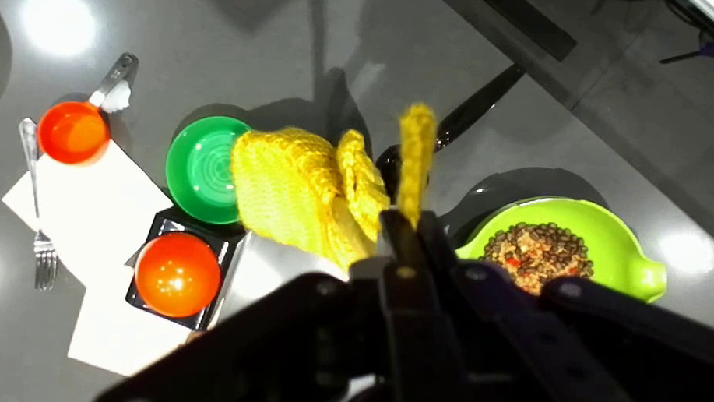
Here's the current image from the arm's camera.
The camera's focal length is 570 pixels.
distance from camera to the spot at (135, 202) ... 67 centimetres
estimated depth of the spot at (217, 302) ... 65 centimetres
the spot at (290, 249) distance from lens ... 68 centimetres
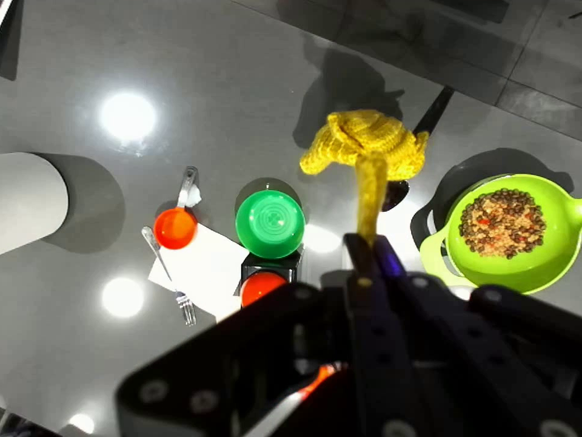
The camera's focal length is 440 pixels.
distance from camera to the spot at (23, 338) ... 94 centimetres
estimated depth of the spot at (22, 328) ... 93 centimetres
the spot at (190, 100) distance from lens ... 77 centimetres
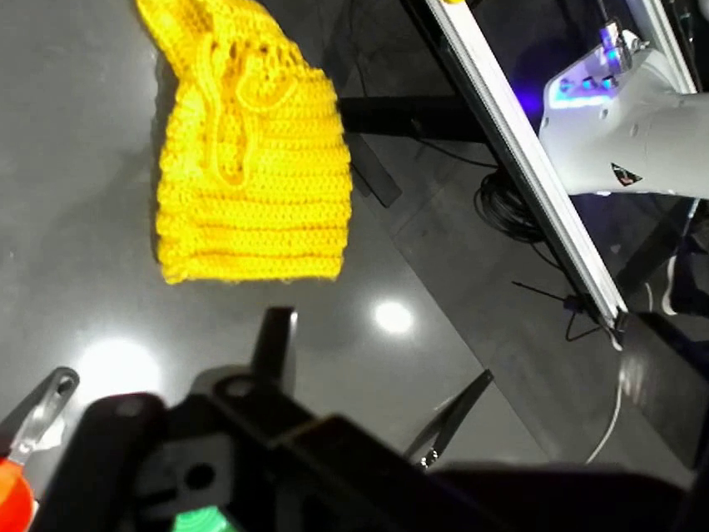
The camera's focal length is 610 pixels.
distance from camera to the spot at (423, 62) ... 171 centimetres
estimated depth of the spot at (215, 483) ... 11 centimetres
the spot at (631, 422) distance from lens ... 252 centimetres
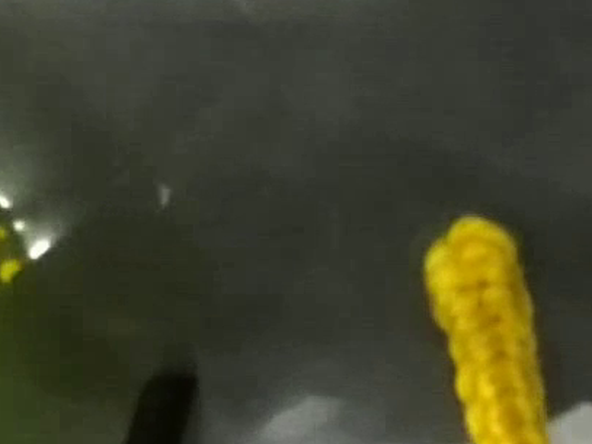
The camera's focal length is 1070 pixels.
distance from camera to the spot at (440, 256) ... 15 centimetres
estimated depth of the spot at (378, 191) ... 15 centimetres
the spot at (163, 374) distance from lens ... 15 centimetres
